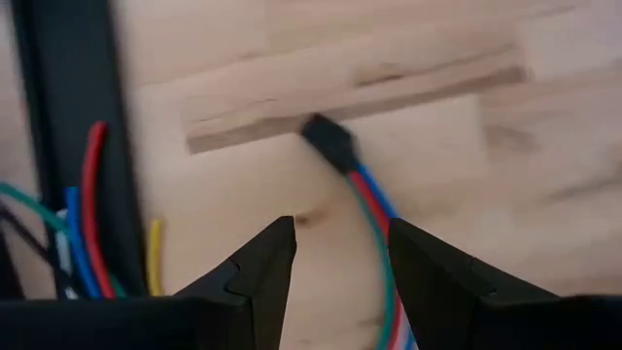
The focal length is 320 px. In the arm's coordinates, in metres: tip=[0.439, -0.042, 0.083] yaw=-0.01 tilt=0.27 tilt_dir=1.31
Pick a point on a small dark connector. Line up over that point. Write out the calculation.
Small dark connector: at (325, 134)
Going straight down, the gripper lands at: (322, 199)
Offset right in the picture ≈ 0.001 m
Offset up in the picture ≈ 0.038 m
Picture right, in the arm's axes = (cos(yaw), sin(yaw)) = (cos(-0.01), sin(-0.01)) = (1.000, -0.010)
Picture up, in the arm's axes = (-sin(yaw), cos(yaw)) = (0.010, 1.000)
Move = offset right × picture right + offset up × picture up = 0.001 × (1.000, -0.010) + 0.038 × (0.010, 1.000) = (0.001, 0.038) m
Target = tip + move = (0.439, -0.042) + (0.001, 0.038) = (0.440, -0.004) m
Distance to move = √(0.001² + 0.038²) = 0.038 m
Lined up to begin with (within 0.02 m)? 0.038 ≥ 0.02, so no
